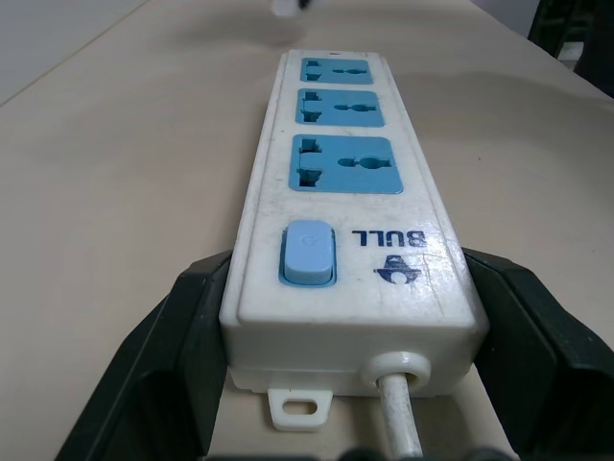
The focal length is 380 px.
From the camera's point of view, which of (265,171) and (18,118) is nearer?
(265,171)

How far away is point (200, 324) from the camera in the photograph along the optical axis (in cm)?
6.7

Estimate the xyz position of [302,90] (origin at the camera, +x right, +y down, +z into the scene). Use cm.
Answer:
(-0.2, -5.8, 15.6)

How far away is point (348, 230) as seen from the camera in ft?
0.31

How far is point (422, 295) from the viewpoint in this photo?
79 mm

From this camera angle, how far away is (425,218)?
97 mm

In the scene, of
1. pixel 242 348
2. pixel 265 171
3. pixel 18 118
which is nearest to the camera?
pixel 242 348

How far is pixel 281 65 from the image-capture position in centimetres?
18.4

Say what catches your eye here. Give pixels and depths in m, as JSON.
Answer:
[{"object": "blue end switch", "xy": [307, 253], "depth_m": 0.083}]

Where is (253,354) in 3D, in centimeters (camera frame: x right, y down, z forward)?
(-1.2, 2.7, 8.1)

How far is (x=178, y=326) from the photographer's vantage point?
64mm

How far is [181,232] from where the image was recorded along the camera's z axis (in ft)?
0.47

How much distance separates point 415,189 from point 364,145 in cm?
2.7

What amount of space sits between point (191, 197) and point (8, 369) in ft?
0.27

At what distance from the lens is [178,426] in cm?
6.5

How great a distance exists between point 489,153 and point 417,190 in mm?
94

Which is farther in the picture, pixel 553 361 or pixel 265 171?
pixel 265 171
